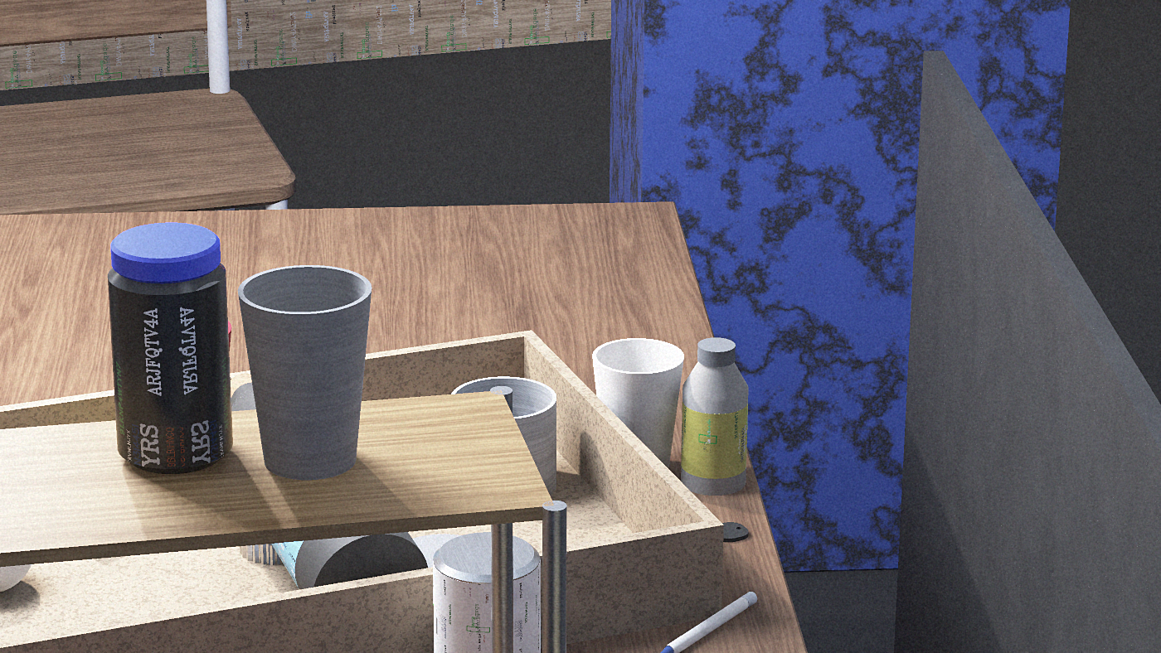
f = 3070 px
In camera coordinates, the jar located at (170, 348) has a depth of 171 cm.
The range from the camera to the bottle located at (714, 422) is 244 cm.
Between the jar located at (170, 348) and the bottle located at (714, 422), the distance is 80 cm.
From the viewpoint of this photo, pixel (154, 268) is 170 cm away.
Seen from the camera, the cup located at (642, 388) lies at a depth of 244 cm.
